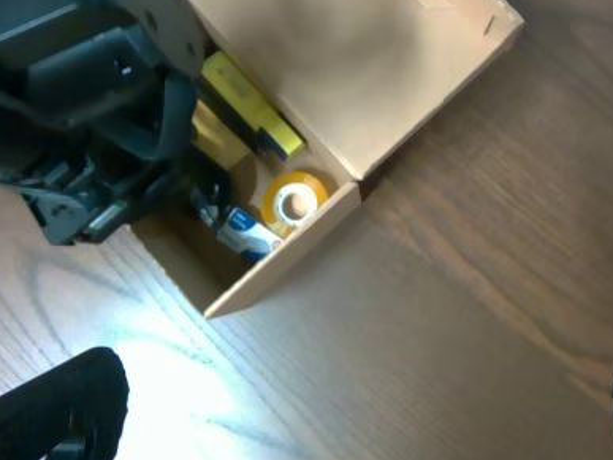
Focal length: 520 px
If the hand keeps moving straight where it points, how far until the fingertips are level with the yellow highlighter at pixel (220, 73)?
35.2 cm
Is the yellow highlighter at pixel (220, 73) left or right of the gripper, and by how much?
11.8 cm left
